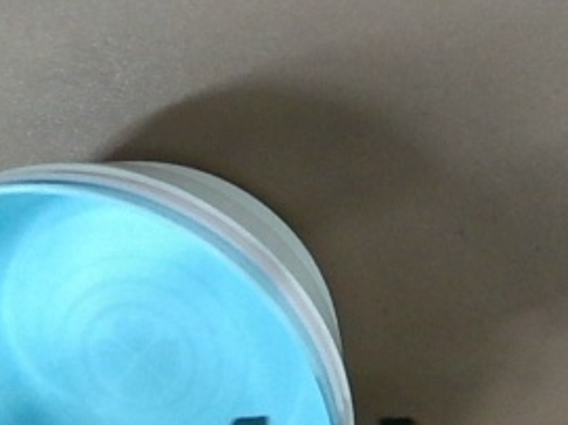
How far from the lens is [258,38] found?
209 millimetres

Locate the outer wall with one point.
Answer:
(271,241)

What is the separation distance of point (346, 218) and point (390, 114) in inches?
1.20

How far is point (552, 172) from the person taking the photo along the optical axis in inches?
7.86

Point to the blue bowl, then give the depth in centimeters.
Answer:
(57, 377), 22.8 centimeters

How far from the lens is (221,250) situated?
0.167 metres

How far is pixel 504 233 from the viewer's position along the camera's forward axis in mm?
207

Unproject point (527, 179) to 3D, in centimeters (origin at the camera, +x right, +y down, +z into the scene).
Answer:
(6.2, -0.9, 20.2)

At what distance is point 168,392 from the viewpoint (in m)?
0.221

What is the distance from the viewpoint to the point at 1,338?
22.2 centimetres

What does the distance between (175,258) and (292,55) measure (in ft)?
0.195

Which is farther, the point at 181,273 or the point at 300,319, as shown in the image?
the point at 181,273

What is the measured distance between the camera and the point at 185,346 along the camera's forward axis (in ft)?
0.706

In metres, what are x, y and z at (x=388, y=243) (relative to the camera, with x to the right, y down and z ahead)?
(0.028, 0.008, 0.215)

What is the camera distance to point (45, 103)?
0.229 m

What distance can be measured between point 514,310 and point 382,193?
0.047m

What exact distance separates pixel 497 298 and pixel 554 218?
26mm

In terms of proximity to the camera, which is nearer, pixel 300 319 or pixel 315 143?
pixel 300 319
